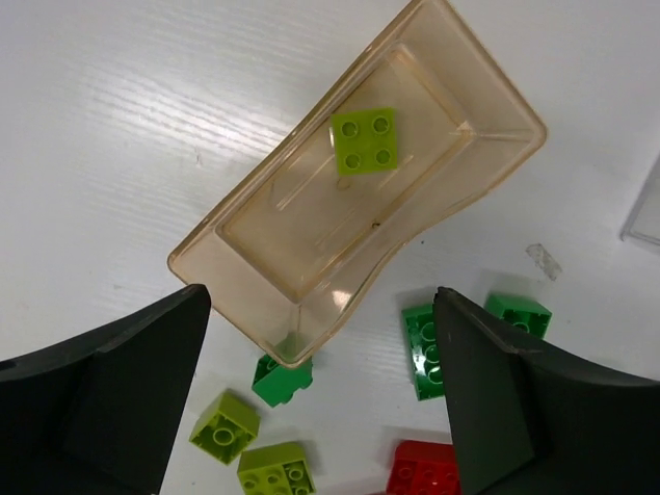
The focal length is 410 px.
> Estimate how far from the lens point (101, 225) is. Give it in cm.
24.1 centimetres
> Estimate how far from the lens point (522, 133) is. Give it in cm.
18.2 centimetres
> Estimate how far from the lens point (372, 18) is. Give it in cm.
21.5 centimetres
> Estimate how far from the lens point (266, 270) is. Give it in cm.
25.1 centimetres
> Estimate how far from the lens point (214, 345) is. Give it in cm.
26.4 centimetres
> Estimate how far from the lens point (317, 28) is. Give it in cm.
21.6 centimetres
